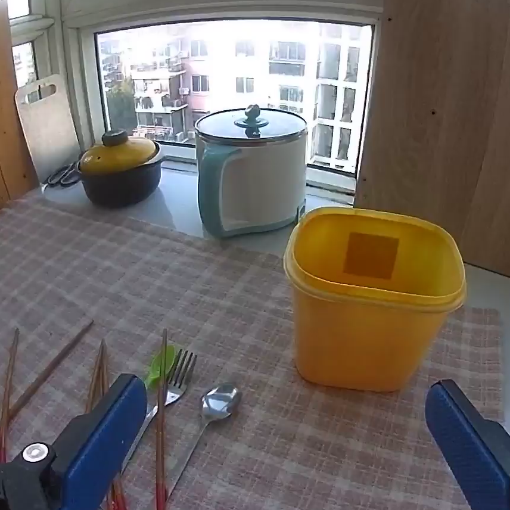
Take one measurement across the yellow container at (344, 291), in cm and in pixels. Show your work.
True span ≈ 16.9 cm
Edges: (363, 389), (381, 212)
Span in the image = √((381 − 363)² + (389 − 212)²) = 178 px
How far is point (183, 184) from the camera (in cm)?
67.1
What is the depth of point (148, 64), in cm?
67.1
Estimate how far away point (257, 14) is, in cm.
51.1
